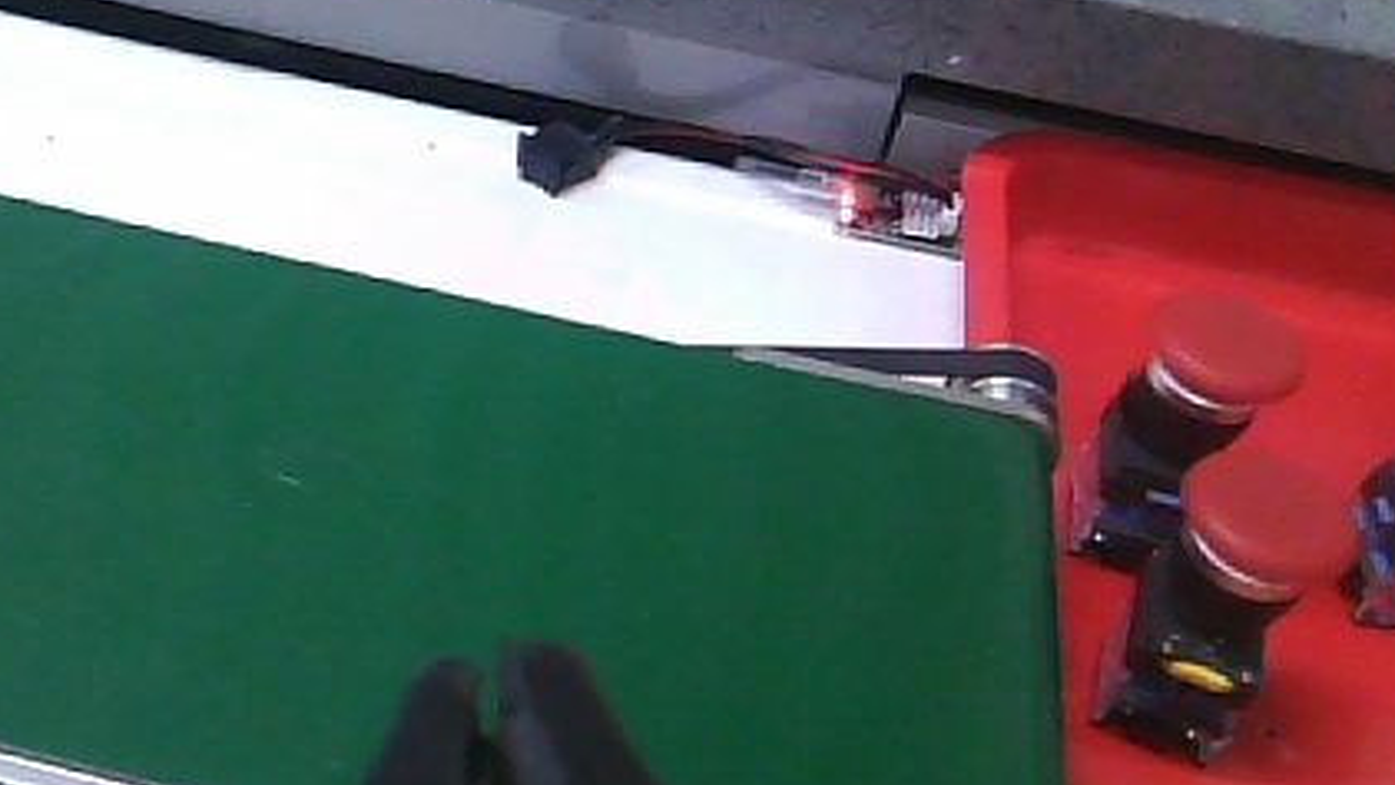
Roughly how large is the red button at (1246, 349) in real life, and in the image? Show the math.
True size ≈ 3.5 cm
Endpoints: (1158, 349), (1303, 349)
Size in pixels = 1303 − 1158 = 145 px
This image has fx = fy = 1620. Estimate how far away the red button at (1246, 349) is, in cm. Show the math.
Depth = focal length × true size ÷ size in pixels = 1620 × 3.5 ÷ 145 = 39.1 cm
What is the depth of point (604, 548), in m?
0.355
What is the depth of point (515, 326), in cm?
40.2
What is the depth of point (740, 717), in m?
0.326
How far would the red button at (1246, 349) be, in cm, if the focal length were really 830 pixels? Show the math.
Depth = focal length × true size ÷ size in pixels = 830 × 3.5 ÷ 145 = 20.0 cm
